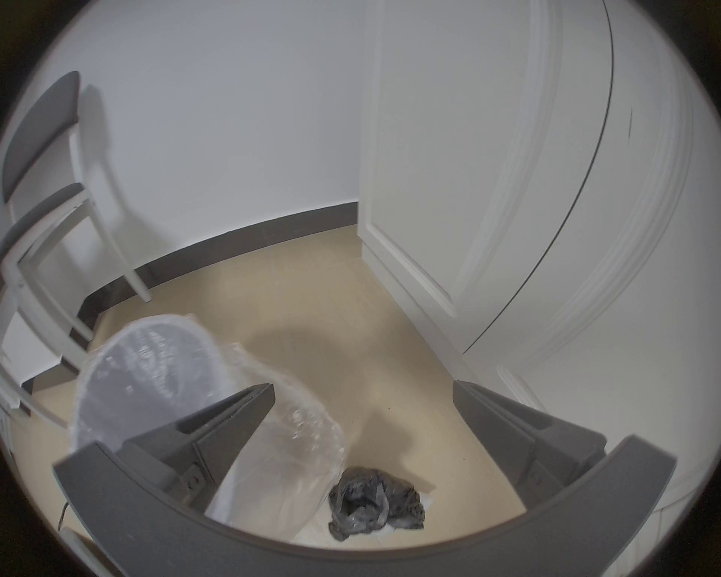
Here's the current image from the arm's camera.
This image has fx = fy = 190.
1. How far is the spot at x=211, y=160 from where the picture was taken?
Approximately 15.0 in
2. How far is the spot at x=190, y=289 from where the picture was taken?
Approximately 19.1 in
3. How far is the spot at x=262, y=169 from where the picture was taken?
Approximately 18.4 in
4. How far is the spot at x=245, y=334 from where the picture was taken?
Approximately 15.9 in
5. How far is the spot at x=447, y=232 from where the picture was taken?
Approximately 9.8 in
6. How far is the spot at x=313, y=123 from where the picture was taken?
Approximately 17.4 in
